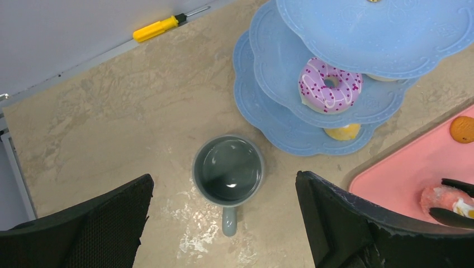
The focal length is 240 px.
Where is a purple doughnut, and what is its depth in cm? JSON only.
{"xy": [330, 89], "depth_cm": 25.4}
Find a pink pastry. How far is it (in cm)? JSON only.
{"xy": [444, 198], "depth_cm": 32.8}
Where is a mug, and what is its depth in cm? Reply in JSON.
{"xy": [228, 170], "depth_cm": 37.6}
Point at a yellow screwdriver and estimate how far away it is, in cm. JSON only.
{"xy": [159, 28], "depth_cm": 41.9}
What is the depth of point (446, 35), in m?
0.18
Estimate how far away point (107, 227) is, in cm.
9.2
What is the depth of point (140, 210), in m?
0.12
